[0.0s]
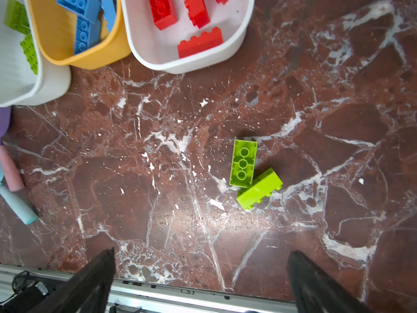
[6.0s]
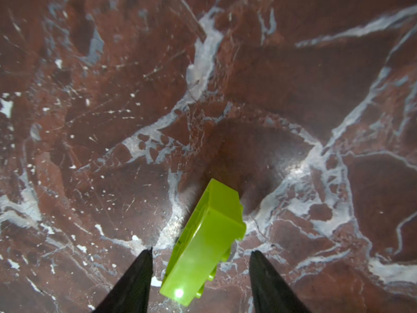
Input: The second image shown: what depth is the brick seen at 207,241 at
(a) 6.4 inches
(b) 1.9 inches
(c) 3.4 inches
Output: (c)
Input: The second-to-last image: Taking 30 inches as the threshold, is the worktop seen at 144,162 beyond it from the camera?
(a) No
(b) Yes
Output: (a)
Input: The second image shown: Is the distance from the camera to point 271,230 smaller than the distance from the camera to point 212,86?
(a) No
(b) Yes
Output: (a)
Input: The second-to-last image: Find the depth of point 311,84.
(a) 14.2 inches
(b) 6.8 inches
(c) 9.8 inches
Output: (c)
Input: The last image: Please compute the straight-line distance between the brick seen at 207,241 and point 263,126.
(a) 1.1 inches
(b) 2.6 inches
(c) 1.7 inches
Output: (b)
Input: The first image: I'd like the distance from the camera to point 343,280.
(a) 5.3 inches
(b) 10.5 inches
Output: (b)
